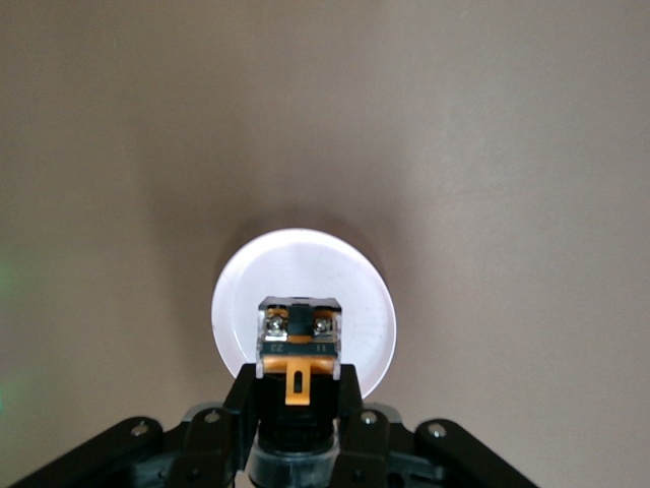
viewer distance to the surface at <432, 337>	37.2 cm
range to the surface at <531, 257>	34.4 cm
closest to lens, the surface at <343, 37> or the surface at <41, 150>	The surface at <343, 37>
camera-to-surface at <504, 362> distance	36.1 cm
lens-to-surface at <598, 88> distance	31.8 cm
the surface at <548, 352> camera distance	35.1 cm
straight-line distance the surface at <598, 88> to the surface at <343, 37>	21.9 cm
